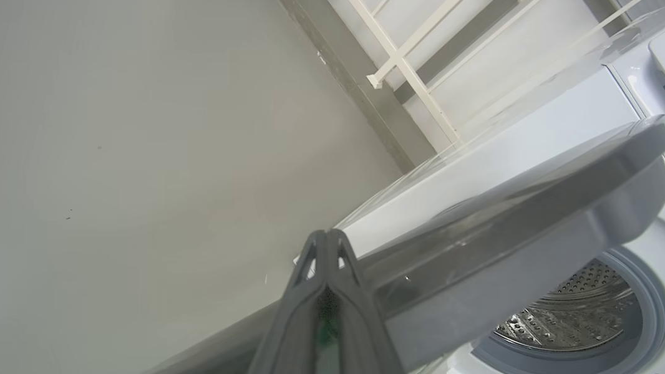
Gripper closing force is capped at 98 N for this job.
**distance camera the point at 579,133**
35.4 cm.

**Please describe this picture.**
A tilted view from a gripper camera shows a white front-loading washing machine with its door open and a metal drum inside, next to a plain pale wall, with white bars near the top.

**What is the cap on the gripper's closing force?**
The closing force is capped at 98 N.

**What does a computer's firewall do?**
Filters network traffic

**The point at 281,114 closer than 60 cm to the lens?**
No.

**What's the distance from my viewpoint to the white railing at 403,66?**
132.4 cm.

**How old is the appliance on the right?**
I can't tell its age from the photo.

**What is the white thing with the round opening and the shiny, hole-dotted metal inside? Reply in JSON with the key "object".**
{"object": "washing machine"}

